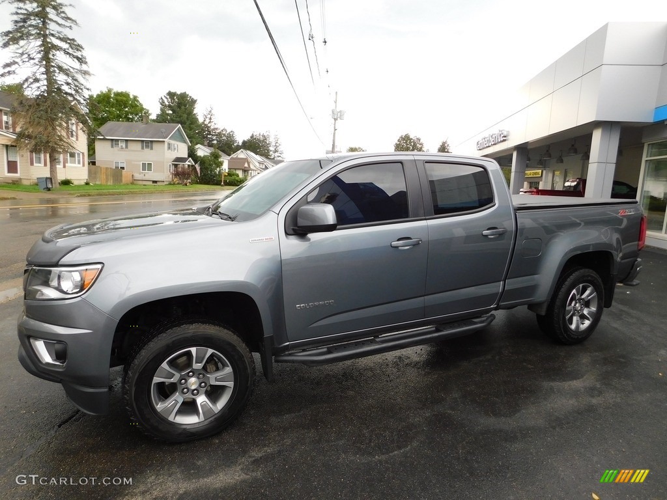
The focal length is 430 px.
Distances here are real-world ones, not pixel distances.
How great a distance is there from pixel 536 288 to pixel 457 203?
4.14 feet

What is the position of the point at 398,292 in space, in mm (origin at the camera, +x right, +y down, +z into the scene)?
(527, 343, 3439)

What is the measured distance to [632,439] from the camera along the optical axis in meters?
2.97

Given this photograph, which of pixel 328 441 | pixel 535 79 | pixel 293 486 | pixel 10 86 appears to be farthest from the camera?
pixel 10 86

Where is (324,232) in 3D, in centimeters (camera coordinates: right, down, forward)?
(-6, -13, 310)

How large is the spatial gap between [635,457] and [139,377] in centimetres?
321

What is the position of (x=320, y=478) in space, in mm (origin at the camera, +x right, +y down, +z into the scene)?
(-79, 1358, 2535)

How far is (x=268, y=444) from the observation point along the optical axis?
9.39ft

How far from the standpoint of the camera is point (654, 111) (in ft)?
37.3

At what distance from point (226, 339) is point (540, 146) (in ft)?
67.1

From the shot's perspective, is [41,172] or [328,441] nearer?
[328,441]

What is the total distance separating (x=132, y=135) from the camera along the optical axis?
54.0m

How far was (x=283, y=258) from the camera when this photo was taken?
2.96 metres

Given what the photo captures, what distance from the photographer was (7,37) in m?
28.5

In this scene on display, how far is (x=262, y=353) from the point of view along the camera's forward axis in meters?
3.07

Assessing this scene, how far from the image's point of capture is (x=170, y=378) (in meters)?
2.74

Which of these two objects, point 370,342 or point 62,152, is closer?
point 370,342

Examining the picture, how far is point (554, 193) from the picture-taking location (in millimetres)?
13812

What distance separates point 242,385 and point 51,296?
1295 millimetres

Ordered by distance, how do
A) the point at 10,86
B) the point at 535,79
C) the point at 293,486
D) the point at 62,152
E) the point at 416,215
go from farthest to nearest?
1. the point at 10,86
2. the point at 62,152
3. the point at 535,79
4. the point at 416,215
5. the point at 293,486

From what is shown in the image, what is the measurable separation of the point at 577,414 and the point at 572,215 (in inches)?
77.5

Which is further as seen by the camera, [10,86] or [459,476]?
[10,86]

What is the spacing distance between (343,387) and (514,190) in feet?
60.4
